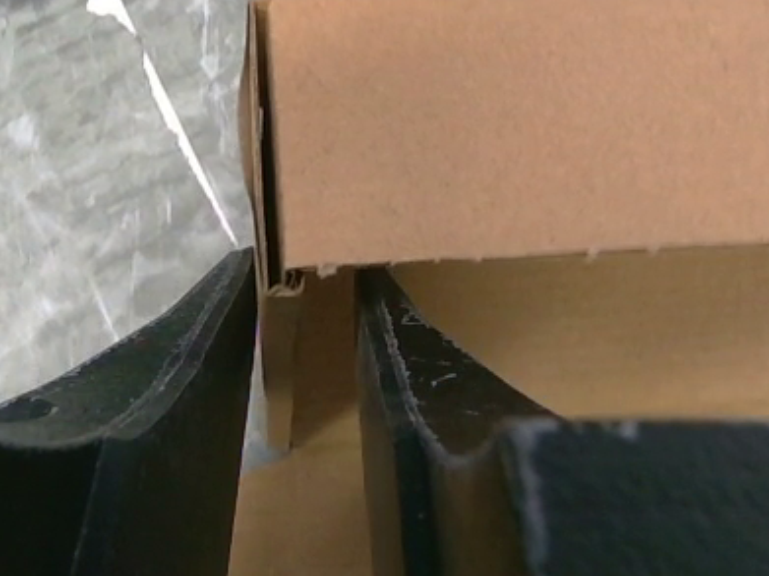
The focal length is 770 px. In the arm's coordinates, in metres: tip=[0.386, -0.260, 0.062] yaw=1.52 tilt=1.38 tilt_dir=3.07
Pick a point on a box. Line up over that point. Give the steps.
Box: pixel (667, 203)
Where the gripper would land: (305, 275)
Gap right in the picture ≈ 0.047 m
Gap up in the picture ≈ -0.006 m (measured in the arm's xy plane; from this camera angle, the point appears above the landing spot)
Picture right, in the arm's axes = (cos(yaw), sin(yaw)) = (cos(1.52), sin(1.52)) = (0.051, 0.999)
Picture up, in the arm's axes = (-sin(yaw), cos(yaw)) = (-0.999, 0.051)
Move = gap right × picture right + gap up × picture up = 0.047 × (0.051, 0.999) + (-0.006) × (-0.999, 0.051) = (0.008, 0.047) m
Goal = tip + move = (0.386, -0.260) + (0.008, 0.047) = (0.394, -0.213) m
Distance to move = √(0.008² + 0.047²) = 0.048 m
Already lined up (within 0.02 m)? 0.048 ≥ 0.02, so no
